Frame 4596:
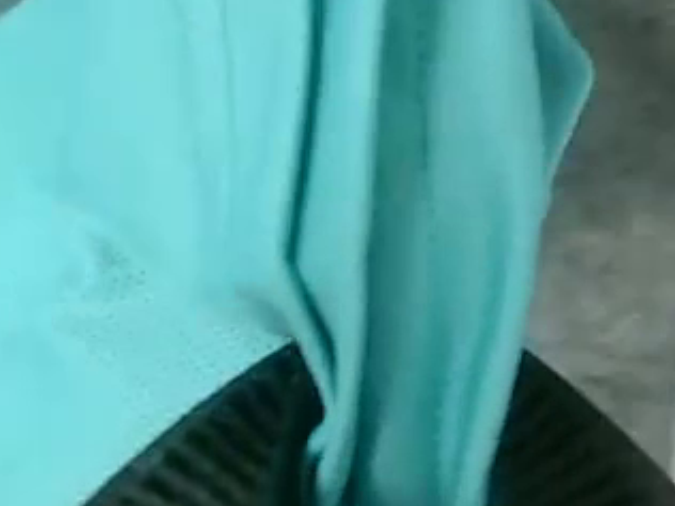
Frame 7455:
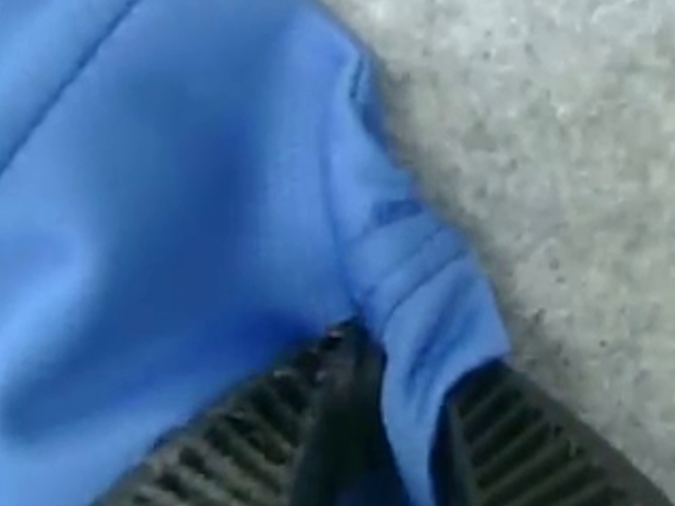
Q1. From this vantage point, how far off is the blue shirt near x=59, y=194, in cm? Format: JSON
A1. {"value_cm": 12.5}

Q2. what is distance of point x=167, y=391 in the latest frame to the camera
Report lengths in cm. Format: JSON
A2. {"value_cm": 13.1}

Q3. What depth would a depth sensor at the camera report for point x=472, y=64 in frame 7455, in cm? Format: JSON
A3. {"value_cm": 12.5}

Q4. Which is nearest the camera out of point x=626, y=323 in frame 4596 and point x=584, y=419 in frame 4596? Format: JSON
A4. {"value": "point x=584, y=419 in frame 4596"}

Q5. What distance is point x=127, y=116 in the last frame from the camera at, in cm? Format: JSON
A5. {"value_cm": 12.5}

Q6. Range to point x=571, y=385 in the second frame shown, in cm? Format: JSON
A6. {"value_cm": 13.1}

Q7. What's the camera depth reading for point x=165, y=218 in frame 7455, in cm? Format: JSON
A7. {"value_cm": 12.8}

